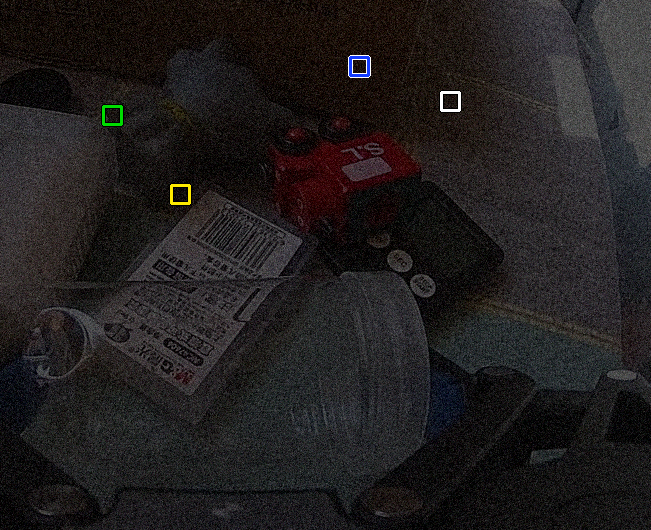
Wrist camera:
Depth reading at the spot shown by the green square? Measured from the camera, the spot shown by the green square is 19.9 cm away.
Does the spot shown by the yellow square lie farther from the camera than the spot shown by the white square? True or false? false
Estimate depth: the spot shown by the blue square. The scene depth at the spot shown by the blue square is 24.6 cm.
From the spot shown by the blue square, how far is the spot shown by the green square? Taking depth into account, the spot shown by the blue square and the spot shown by the green square are 11.3 cm apart.
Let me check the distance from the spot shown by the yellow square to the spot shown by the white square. In the real scene, the spot shown by the yellow square and the spot shown by the white square are separated by 16.4 cm, point to point.
